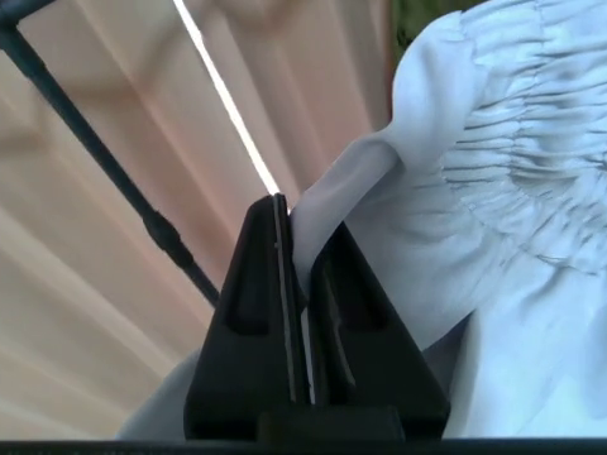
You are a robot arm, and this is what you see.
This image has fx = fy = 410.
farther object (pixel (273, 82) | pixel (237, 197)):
pixel (237, 197)
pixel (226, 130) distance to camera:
636 mm
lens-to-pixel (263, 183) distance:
722 mm
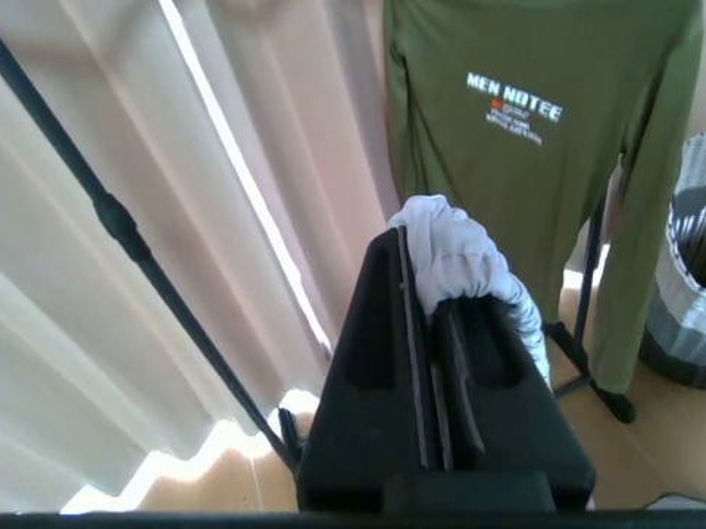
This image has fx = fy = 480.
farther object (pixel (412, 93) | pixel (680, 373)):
pixel (680, 373)
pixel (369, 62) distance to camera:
752 mm
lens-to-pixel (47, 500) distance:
1174 mm
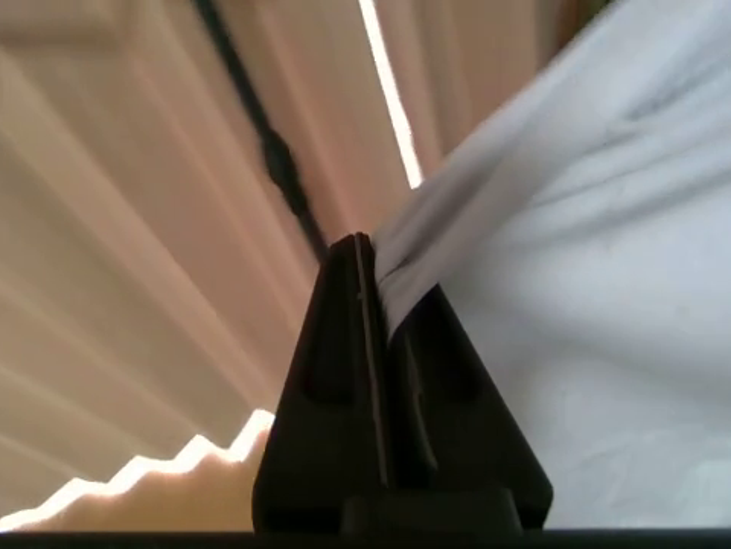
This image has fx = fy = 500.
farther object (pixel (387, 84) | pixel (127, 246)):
pixel (127, 246)
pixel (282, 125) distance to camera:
685 mm
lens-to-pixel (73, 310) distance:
790 mm
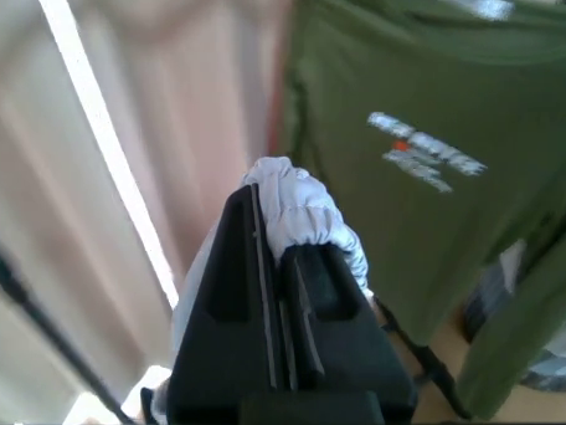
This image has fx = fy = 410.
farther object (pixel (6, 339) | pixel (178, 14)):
pixel (6, 339)
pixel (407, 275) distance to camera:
681 mm
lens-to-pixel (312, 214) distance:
110 mm
